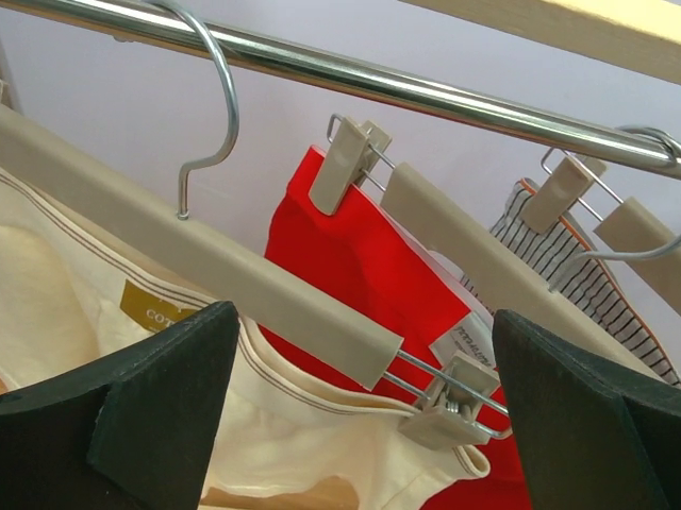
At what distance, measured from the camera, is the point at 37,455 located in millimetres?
65

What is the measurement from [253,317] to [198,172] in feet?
1.29

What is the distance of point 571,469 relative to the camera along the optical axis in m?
0.09

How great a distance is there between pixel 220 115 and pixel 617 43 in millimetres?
425

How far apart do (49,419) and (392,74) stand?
11.3cm

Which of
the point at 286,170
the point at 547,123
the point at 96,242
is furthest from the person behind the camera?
the point at 286,170

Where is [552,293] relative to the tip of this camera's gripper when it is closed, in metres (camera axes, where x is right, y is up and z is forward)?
(0.087, 0.003, 0.049)

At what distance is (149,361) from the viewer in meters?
0.10

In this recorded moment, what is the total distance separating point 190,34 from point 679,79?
0.13m

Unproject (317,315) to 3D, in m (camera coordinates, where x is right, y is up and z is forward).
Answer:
(-0.009, -0.023, 0.176)

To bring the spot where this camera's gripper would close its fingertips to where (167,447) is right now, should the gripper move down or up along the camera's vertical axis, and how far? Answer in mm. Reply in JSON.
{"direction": "down", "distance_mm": 24}

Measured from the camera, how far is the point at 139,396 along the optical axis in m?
0.09

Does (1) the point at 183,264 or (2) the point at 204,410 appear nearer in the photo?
(2) the point at 204,410

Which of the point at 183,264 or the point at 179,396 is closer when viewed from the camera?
the point at 179,396

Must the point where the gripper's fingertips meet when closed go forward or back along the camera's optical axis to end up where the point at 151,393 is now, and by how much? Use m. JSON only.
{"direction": "back", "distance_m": 0.051}

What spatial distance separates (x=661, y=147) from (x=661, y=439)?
4.30 inches

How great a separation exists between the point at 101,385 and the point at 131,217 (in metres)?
0.11

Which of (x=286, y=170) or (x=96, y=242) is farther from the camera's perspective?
(x=286, y=170)

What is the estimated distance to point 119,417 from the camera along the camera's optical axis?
0.282ft

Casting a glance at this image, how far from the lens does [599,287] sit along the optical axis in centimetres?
26.4

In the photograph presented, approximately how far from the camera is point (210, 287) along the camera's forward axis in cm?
18.8

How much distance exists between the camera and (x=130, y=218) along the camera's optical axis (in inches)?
7.15

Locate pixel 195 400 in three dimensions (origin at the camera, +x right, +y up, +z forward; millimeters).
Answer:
(-38, -39, 123)

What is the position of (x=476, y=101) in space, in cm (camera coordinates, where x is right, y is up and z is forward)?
(4.0, 4.5, 13.3)

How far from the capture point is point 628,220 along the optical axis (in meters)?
0.24

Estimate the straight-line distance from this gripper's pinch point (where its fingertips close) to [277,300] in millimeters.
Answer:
43

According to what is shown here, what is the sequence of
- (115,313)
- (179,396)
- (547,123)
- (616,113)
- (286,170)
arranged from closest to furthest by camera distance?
(179,396)
(547,123)
(115,313)
(616,113)
(286,170)
